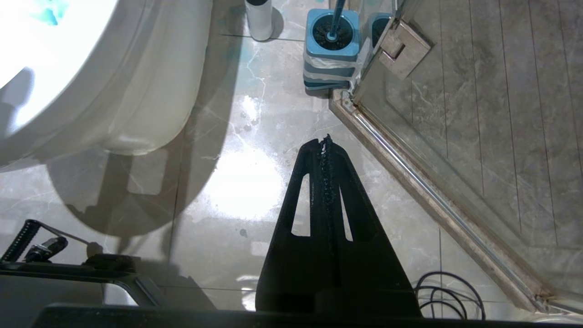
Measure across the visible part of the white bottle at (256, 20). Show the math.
Actual size ≈ 5.4 cm
Opposite edges: (247, 20), (271, 20)
Apparent size = 271 − 247 = 24 px
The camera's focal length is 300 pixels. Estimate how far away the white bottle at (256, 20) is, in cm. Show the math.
Depth = focal length × actual size ÷ apparent size = 300 × 5.4 ÷ 24 = 67.5 cm
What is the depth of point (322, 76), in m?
0.614
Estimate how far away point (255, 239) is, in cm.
63.6
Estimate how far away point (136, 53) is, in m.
0.341
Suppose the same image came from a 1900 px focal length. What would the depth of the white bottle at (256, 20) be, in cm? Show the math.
Depth = focal length × actual size ÷ apparent size = 1900 × 5.4 ÷ 24 = 427.5 cm
